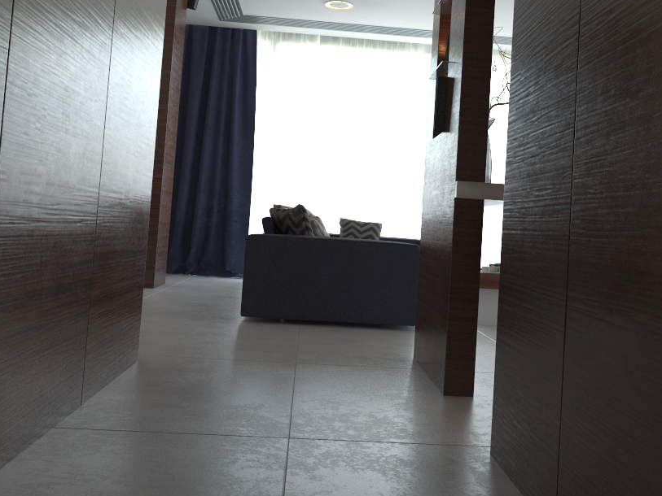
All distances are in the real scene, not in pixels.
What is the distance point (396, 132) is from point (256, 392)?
5372mm

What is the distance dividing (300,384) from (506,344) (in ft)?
3.31

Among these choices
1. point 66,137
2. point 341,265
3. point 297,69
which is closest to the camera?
point 66,137

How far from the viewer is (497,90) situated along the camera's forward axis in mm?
7438

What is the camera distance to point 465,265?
8.40ft

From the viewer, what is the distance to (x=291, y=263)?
414cm

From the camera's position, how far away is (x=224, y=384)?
2.56 metres

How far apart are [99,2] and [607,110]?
1433 mm

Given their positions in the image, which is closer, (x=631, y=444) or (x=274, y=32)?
(x=631, y=444)

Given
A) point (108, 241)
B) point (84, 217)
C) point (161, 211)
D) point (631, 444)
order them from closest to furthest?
point (631, 444)
point (84, 217)
point (108, 241)
point (161, 211)

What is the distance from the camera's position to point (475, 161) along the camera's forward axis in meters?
2.55

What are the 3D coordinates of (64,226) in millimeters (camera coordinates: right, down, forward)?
(-684, -57, 1883)

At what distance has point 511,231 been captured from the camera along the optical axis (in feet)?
5.93

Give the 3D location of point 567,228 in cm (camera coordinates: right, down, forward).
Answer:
(47, -4, 141)

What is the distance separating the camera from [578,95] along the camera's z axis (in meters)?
1.38

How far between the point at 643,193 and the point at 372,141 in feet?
21.2

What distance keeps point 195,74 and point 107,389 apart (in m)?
5.43

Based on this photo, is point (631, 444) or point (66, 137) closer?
point (631, 444)

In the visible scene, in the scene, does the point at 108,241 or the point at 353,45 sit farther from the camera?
the point at 353,45

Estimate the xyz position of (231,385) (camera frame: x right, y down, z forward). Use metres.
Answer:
(-0.34, 0.47, 2.55)

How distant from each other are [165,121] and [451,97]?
352 centimetres

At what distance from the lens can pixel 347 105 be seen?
24.6ft

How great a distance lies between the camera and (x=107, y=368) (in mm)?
2426
